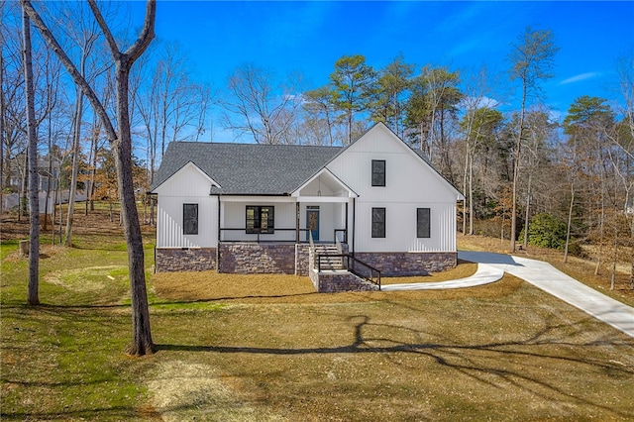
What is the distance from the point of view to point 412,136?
40969 millimetres

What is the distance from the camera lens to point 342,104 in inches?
1395

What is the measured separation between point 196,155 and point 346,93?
19.2m

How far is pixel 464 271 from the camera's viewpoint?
18.3 meters

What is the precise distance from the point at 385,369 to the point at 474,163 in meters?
36.2

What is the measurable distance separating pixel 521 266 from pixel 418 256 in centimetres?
569

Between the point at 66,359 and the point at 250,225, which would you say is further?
the point at 250,225

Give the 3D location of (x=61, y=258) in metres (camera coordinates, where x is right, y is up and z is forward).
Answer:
(-12.89, -2.38, 19.30)

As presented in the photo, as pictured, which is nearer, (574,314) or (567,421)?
(567,421)

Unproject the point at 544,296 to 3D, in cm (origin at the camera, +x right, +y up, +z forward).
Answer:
(866, -326, 1454)

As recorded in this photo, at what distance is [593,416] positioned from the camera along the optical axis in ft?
21.3

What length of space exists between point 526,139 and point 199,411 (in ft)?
134

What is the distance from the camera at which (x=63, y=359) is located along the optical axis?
7688 millimetres

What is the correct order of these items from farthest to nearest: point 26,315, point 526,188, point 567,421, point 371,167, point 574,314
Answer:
point 526,188 → point 371,167 → point 574,314 → point 26,315 → point 567,421

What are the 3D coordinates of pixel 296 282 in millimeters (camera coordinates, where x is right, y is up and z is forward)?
(-853, -3015, 16031)

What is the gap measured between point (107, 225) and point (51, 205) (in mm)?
10124

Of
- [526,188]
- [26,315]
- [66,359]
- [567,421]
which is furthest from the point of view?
[526,188]

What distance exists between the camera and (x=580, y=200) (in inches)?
1181

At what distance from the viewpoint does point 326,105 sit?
37.2 meters

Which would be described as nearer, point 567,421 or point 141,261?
point 567,421

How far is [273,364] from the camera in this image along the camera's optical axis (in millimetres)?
8102

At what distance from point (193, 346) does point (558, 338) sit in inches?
388

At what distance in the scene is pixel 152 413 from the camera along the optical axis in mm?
5898
